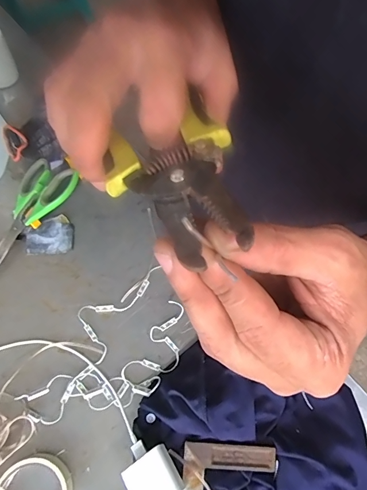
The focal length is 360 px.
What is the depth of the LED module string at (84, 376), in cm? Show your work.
Opposite edges: (15, 400), (178, 302)
Real size ≈ 26.5 cm
Size in pixels = √((178 - 15)² + (400 - 302)²) = 190 px
Distance = focal length · real size / size in pixels = 360 · 26.5 / 190 = 50.2 cm
